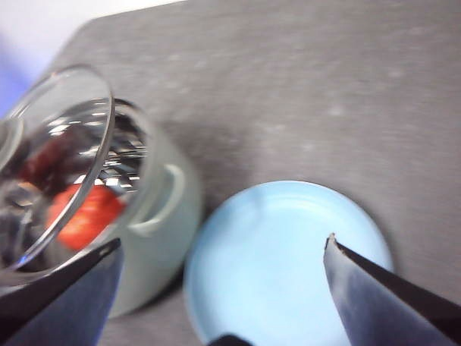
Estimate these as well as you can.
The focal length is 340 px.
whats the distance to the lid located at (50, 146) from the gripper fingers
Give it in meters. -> 0.367 m.
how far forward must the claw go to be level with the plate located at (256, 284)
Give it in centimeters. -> 17.9 cm.
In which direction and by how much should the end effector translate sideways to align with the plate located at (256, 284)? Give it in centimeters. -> 3.4 cm right.
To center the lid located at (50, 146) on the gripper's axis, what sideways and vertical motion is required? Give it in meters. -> 0.214 m left, 0.040 m down.
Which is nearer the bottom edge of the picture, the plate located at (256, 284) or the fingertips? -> The plate located at (256, 284).
